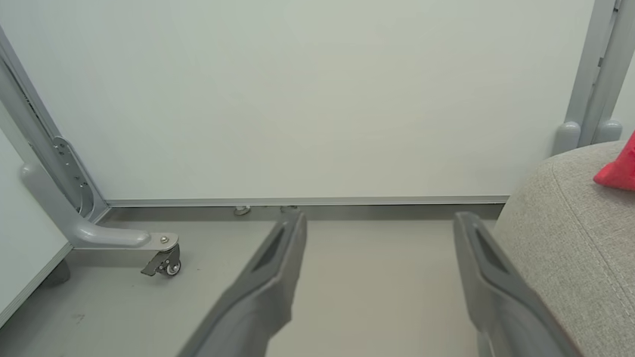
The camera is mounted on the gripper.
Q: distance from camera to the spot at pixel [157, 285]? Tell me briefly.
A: The spot at pixel [157, 285] is at a depth of 76.0 cm.
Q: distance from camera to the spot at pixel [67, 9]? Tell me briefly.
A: The spot at pixel [67, 9] is at a depth of 64.8 cm.
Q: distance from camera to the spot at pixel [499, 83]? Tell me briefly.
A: The spot at pixel [499, 83] is at a depth of 58.4 cm.
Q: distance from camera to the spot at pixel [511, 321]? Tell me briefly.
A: The spot at pixel [511, 321] is at a depth of 6.7 cm.
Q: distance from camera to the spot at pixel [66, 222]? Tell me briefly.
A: The spot at pixel [66, 222] is at a depth of 74.3 cm.
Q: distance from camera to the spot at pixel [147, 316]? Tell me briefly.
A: The spot at pixel [147, 316] is at a depth of 70.0 cm.
